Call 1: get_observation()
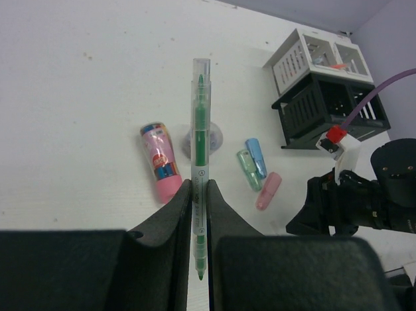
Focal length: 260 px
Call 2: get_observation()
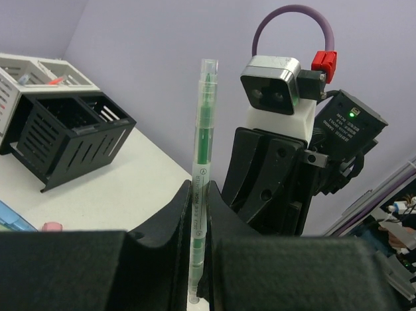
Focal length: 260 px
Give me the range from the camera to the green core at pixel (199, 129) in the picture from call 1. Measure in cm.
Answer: Looks like 11.8 cm.
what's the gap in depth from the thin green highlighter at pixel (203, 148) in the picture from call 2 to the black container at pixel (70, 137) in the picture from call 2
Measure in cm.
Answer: Roughly 27.6 cm.
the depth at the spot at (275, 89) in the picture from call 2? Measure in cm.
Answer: Somewhere near 19.2 cm.
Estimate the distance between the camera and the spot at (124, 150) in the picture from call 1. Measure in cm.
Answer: 43.1 cm or so.
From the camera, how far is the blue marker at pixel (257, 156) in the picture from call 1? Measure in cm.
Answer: 51.4 cm from the camera.
